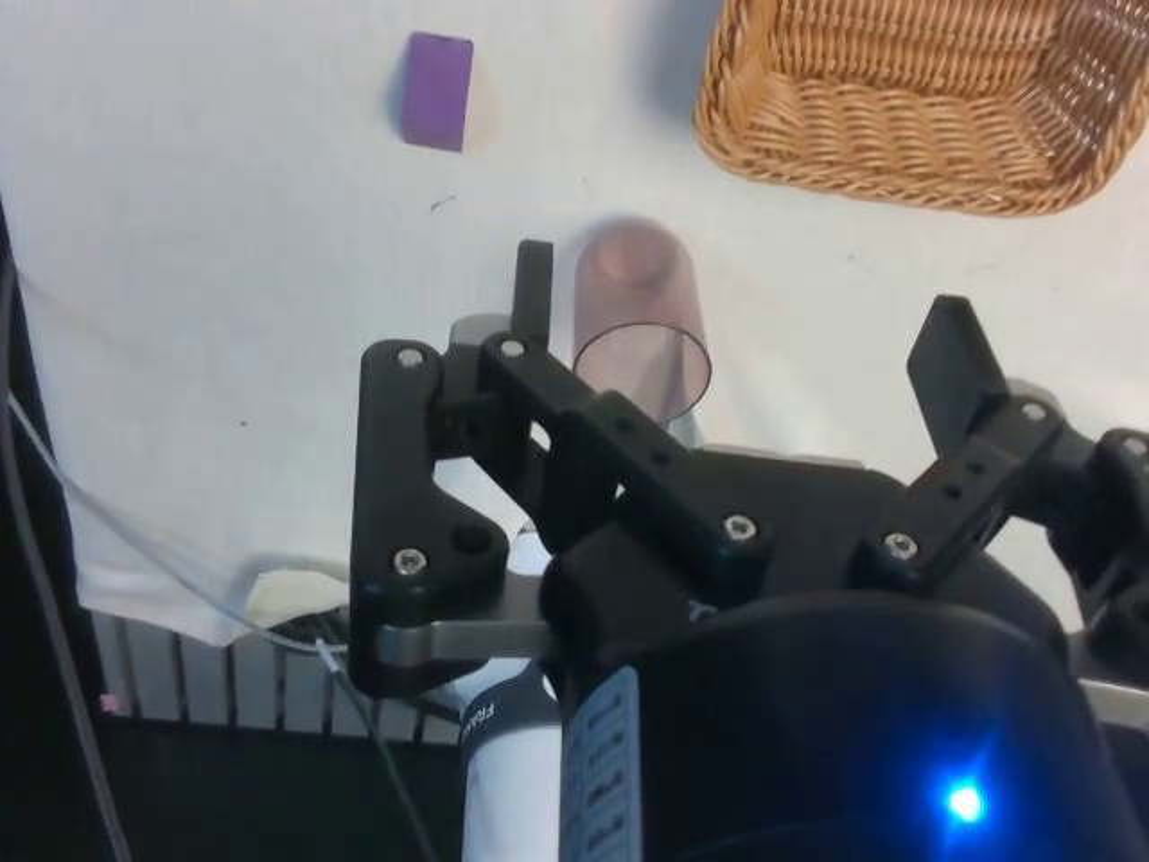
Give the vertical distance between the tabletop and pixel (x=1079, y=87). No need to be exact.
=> Approximately 4 centimetres.
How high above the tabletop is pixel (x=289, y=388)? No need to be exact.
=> Approximately 0 centimetres.
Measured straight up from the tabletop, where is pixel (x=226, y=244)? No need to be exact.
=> Approximately 0 centimetres.
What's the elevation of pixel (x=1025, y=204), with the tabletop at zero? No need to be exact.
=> Approximately 7 centimetres.
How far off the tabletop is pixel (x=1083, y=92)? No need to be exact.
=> Approximately 4 centimetres.
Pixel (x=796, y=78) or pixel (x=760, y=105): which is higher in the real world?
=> Pixel (x=760, y=105).
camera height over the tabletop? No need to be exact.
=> Approximately 50 centimetres.
